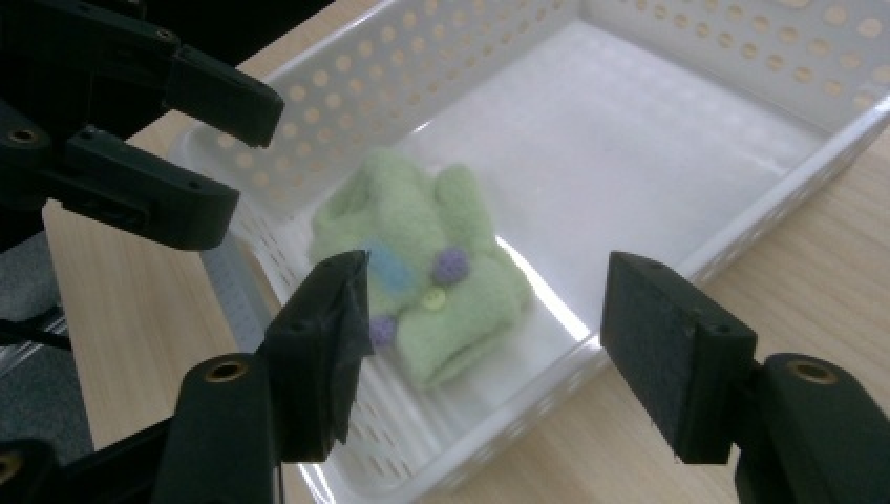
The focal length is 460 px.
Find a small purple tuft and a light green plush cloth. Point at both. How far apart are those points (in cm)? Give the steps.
Small purple tuft: at (452, 261), depth ≈ 19.5 cm
Light green plush cloth: at (450, 290), depth ≈ 19.9 cm
Difference in the image plane ≈ 1.3 cm
Depth difference = 19.9 − 19.5 = 0.4 cm
Distance = √(difference in the image plane² + depth difference²) = √(1.3² + 0.4²) = 1.4 cm
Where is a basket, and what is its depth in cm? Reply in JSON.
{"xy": [649, 120], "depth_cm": 26.3}
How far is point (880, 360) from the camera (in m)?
0.179
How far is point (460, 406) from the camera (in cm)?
21.0
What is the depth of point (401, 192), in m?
0.202
